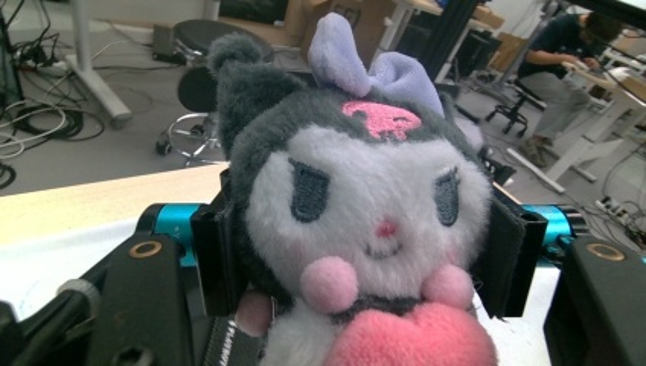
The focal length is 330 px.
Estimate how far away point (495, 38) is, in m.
3.747
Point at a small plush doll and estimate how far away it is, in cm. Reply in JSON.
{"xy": [361, 186], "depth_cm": 7.1}
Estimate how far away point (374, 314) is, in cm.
6.4
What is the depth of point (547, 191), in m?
2.275
